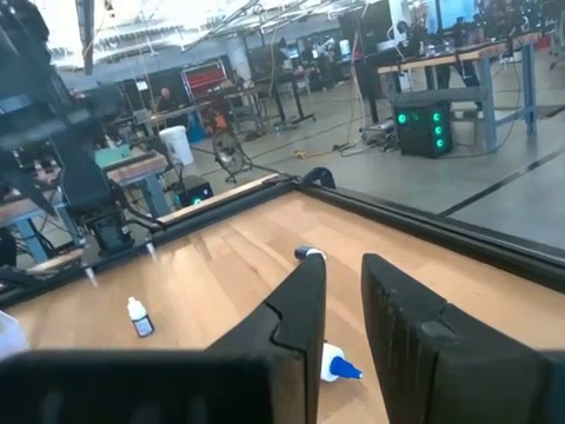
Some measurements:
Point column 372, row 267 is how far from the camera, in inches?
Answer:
3.7 in.
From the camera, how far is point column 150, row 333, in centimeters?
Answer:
I'd estimate 46.2 cm.
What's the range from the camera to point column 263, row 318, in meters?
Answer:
Point column 263, row 318 sits about 0.070 m away.
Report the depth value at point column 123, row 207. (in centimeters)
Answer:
Estimated at 72.0 cm.
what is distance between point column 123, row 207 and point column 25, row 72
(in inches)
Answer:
Roughly 14.5 in.
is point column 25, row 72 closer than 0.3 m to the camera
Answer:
Nope
